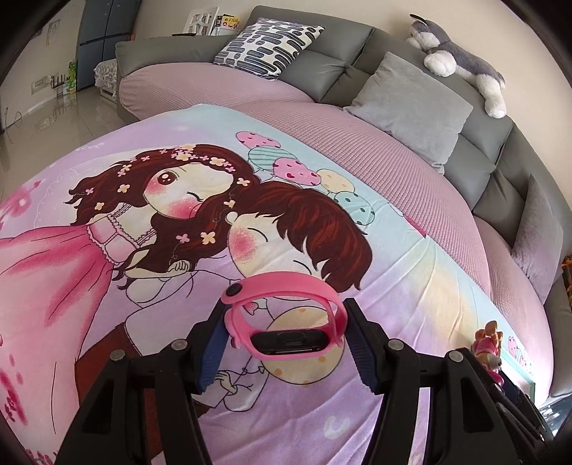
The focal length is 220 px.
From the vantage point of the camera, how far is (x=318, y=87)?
29.98 inches

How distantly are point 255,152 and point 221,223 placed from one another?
131 mm

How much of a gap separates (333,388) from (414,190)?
0.404m

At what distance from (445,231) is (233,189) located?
386mm

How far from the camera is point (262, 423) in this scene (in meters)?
0.105

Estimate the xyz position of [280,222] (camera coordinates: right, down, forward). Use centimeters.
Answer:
(-0.4, -2.2, 20.3)

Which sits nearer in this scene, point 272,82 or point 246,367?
point 246,367

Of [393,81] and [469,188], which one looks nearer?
[393,81]

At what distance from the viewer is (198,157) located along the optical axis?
0.729 ft

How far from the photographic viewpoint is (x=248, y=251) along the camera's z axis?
177 millimetres

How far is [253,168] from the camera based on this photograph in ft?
0.787

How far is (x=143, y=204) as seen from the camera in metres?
0.170

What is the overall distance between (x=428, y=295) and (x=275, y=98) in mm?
660

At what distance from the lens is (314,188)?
0.832ft

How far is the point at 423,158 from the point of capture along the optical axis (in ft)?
1.876

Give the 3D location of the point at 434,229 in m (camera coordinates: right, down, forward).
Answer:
(0.272, -0.031, 0.333)

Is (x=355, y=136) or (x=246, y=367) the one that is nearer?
(x=246, y=367)
